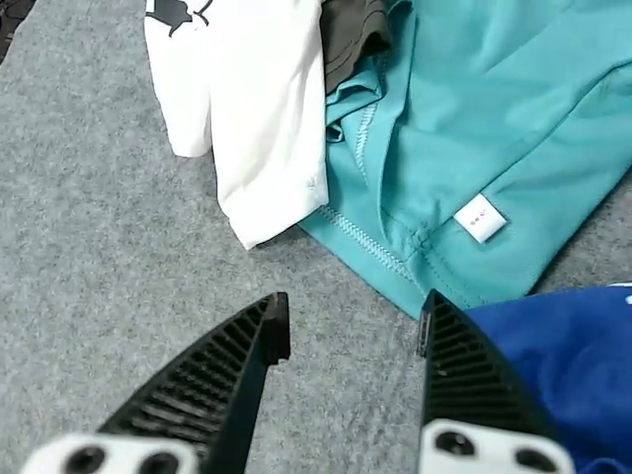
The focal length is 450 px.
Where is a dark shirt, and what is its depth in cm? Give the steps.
Location: (351, 29)
Edges: (323, 47), (389, 42)
Span in pixels = sqrt((389 - 323)^2 + (47 - 42)^2) = 66 px
Real span ≈ 3.7 cm
Depth = focal length * real span / span in pixels = 450 * 3.7 / 66 = 25.2 cm
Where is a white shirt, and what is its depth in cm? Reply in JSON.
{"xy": [246, 98], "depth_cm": 25.0}
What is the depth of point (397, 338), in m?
0.201
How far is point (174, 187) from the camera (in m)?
0.284
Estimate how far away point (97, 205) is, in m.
0.308
